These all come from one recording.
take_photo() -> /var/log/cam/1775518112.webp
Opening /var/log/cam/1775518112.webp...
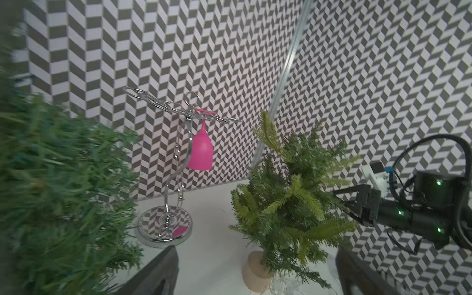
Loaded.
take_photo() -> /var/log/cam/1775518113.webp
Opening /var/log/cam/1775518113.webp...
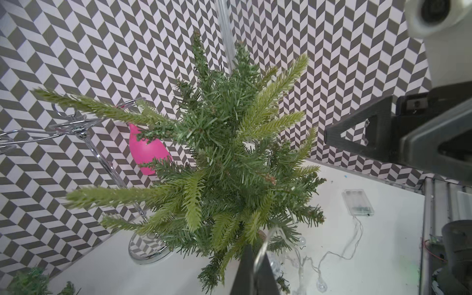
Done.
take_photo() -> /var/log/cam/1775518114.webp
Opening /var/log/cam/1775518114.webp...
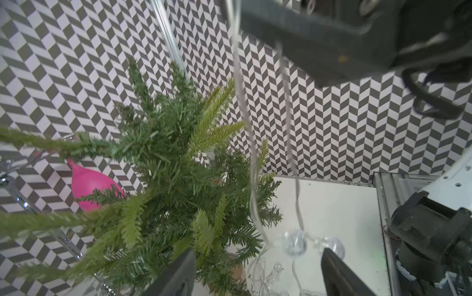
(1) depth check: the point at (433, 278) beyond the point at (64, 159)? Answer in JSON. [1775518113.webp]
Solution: {"estimate": false}
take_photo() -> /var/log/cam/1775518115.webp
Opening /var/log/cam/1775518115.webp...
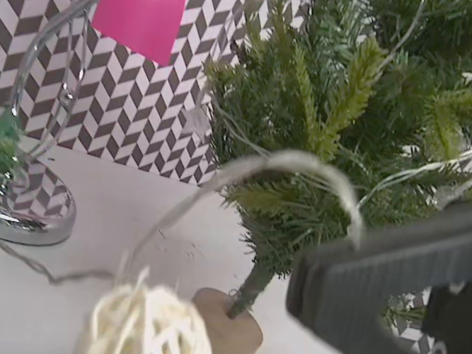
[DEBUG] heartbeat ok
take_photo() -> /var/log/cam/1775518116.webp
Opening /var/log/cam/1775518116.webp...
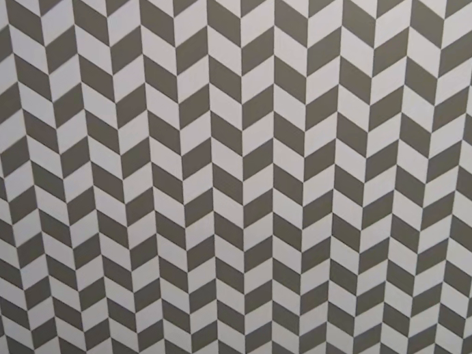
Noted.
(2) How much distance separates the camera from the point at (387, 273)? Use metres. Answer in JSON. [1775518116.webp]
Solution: {"estimate_m": 0.439}
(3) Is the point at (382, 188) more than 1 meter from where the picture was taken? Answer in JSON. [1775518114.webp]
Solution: {"estimate": false}
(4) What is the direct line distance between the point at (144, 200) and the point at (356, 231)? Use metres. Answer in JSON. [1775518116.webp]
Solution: {"estimate_m": 0.194}
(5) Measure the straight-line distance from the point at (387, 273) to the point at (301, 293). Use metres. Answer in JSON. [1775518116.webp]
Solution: {"estimate_m": 0.082}
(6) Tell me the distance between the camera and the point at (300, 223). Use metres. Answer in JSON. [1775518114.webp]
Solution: {"estimate_m": 0.420}
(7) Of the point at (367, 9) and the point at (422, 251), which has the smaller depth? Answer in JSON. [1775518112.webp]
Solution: {"estimate": "point at (422, 251)"}
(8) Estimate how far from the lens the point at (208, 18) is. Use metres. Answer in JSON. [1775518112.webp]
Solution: {"estimate_m": 0.509}
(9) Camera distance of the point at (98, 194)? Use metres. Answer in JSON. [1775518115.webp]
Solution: {"estimate_m": 0.596}
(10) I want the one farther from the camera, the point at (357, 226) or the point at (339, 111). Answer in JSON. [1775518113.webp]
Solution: {"estimate": "point at (339, 111)"}
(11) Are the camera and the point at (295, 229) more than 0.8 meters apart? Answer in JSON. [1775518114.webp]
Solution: {"estimate": false}
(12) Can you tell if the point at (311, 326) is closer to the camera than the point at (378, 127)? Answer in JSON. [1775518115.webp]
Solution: {"estimate": true}
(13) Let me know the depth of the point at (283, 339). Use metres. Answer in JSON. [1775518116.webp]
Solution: {"estimate_m": 0.469}
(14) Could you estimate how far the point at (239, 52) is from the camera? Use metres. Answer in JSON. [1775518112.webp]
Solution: {"estimate_m": 0.632}
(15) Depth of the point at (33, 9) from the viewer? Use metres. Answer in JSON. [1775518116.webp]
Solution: {"estimate_m": 0.368}
